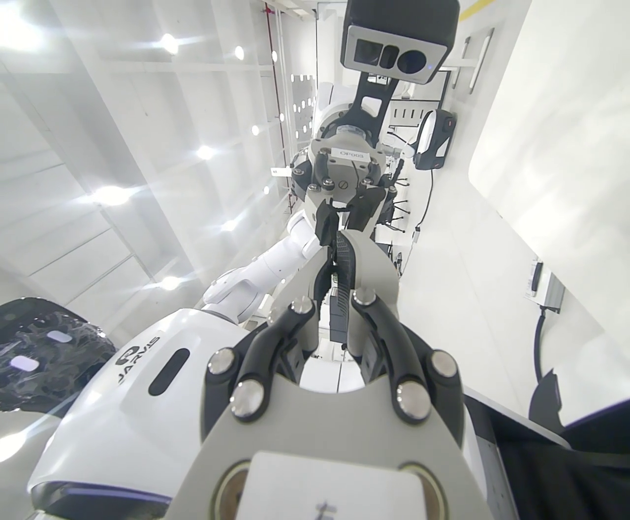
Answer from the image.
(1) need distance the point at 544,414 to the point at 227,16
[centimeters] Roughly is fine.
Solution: 731 centimeters
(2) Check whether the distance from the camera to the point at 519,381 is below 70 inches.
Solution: yes
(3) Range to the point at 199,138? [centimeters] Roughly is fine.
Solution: 443 centimeters
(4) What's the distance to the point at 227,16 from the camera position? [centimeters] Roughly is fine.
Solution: 470 centimeters
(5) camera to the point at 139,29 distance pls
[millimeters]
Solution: 3361 millimeters
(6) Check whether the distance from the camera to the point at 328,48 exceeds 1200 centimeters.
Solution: no
